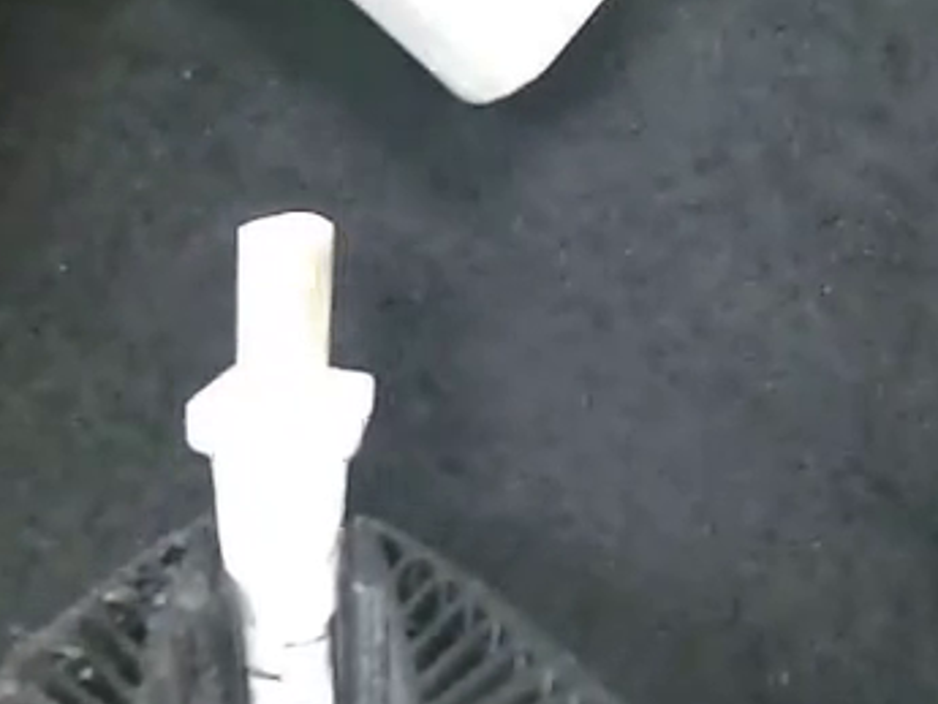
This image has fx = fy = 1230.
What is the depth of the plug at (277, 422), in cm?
11.7
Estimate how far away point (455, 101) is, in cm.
13.3
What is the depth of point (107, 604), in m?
0.109
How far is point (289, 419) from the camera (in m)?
0.110
